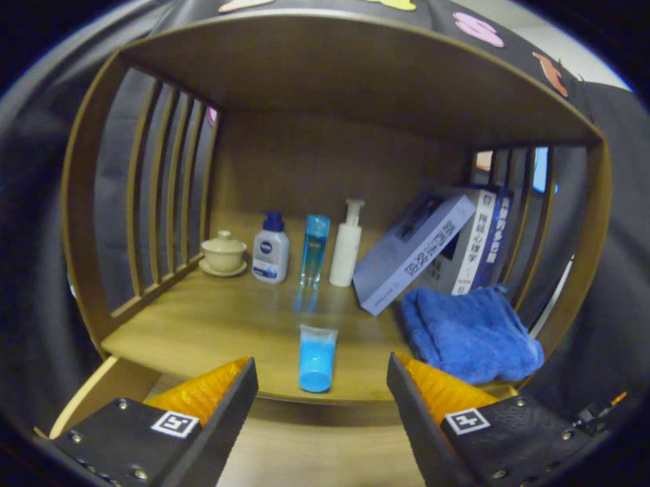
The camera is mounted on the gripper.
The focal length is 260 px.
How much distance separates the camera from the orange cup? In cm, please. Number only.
Not in the image.
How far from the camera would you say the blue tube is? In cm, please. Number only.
21
